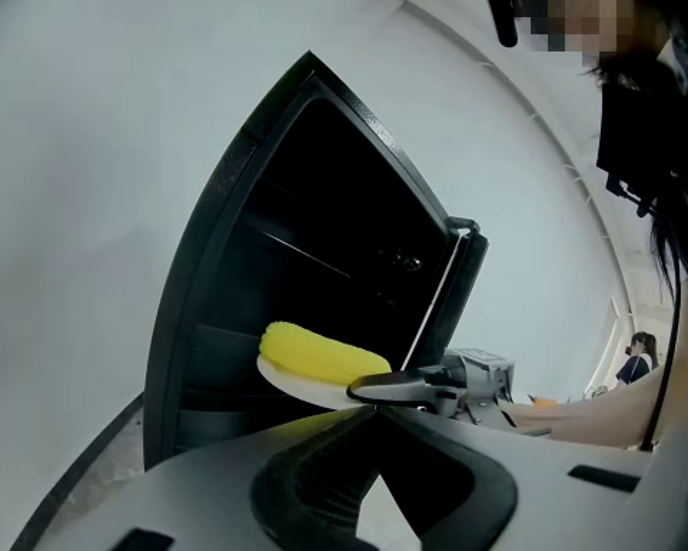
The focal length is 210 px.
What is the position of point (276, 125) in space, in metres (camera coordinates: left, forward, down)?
(0.062, 0.174, -0.134)

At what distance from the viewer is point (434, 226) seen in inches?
13.91

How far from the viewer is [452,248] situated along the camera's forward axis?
37.7cm

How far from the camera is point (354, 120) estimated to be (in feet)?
0.710

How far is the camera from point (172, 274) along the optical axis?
0.520 ft

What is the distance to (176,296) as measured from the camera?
16.3cm

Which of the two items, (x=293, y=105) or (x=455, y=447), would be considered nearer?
(x=455, y=447)

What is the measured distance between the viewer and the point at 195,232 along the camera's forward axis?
0.162m

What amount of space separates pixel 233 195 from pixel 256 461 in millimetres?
184

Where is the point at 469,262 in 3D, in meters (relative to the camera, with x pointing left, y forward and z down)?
(-0.229, 0.357, -0.028)

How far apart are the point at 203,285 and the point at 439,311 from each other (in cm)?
35.6

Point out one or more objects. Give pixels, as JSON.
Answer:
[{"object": "corn", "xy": [322, 352]}]

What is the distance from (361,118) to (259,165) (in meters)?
0.129

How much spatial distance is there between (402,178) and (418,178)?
3.4 cm

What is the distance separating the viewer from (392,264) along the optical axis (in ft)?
1.375

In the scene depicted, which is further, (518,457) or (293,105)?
(293,105)

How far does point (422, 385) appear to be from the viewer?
17.4 cm
